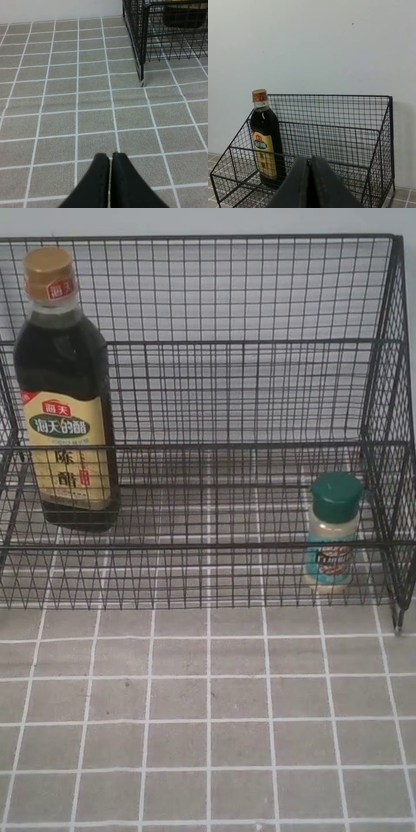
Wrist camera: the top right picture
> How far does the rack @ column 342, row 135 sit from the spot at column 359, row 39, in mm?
Somewhere around 222 millimeters.
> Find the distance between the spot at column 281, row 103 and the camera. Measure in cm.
Looks like 66.5 centimeters.
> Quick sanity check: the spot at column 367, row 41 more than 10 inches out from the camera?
Yes
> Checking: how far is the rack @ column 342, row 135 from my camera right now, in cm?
Close to 61.4 centimeters.
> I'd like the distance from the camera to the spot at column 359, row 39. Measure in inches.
I'd say 20.7 inches.
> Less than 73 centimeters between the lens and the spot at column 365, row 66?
Yes
